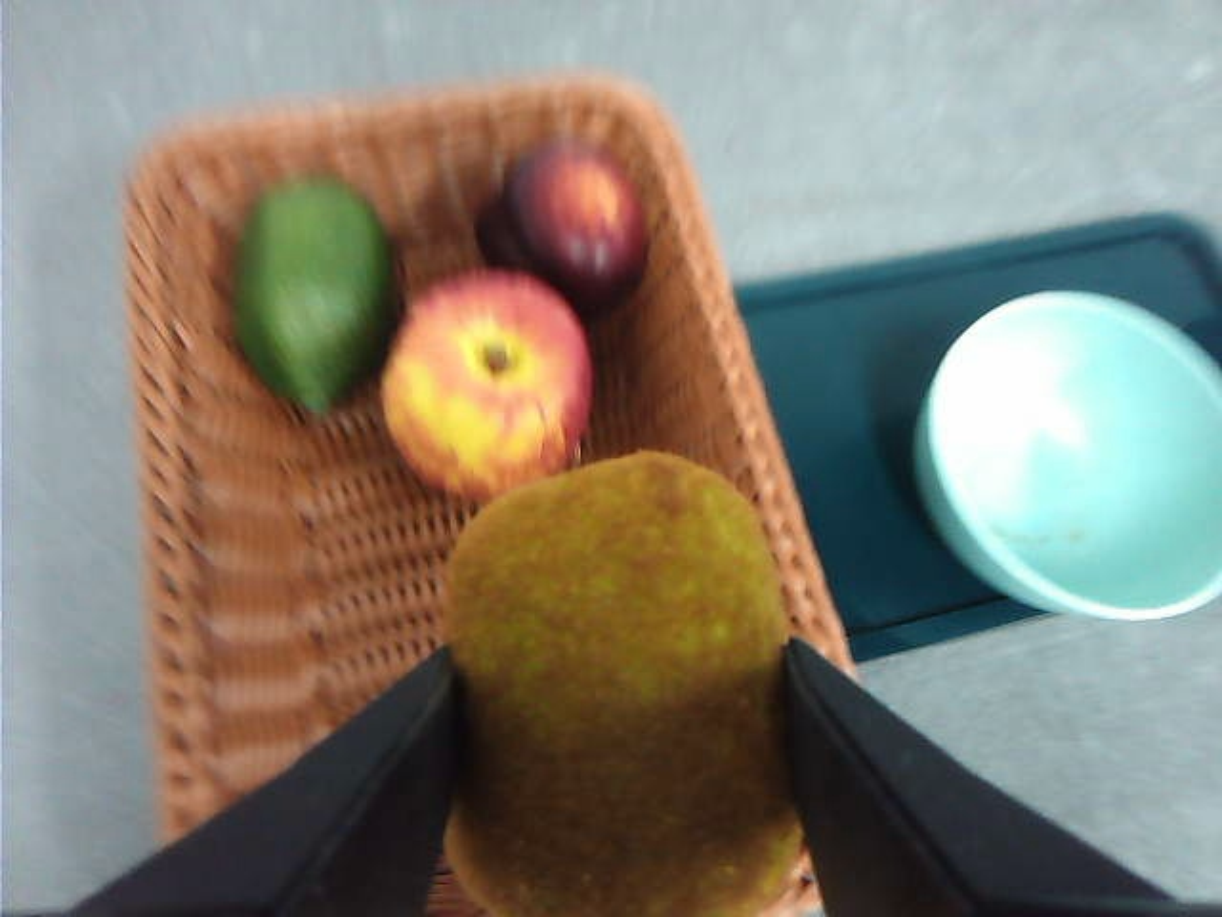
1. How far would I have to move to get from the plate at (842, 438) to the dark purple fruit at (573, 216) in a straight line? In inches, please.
The distance is about 5.7in.
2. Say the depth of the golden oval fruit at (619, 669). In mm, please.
Looks like 109mm.
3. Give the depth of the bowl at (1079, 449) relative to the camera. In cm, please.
Approximately 36.0cm.
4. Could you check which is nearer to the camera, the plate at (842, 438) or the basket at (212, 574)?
The basket is nearer the lens.
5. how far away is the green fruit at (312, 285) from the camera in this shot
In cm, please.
I'd estimate 28.5cm.
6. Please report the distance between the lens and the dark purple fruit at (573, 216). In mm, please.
Close to 296mm.
